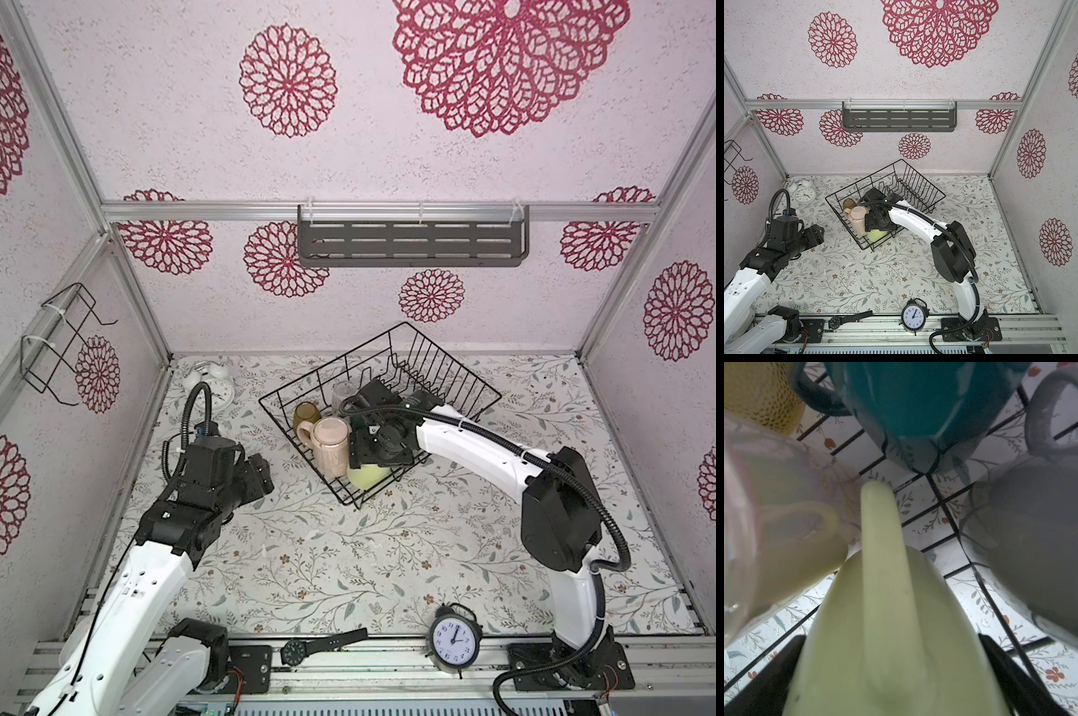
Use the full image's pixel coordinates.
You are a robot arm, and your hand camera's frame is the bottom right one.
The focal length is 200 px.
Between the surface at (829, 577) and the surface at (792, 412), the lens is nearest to the surface at (792, 412).
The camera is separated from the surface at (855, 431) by 17.8 centimetres.
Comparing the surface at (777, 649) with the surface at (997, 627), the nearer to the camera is the surface at (997, 627).
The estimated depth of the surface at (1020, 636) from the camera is 18.6 centimetres.
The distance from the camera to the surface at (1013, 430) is 16.1 centimetres.
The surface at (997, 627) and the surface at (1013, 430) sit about 15.8 centimetres from each other.
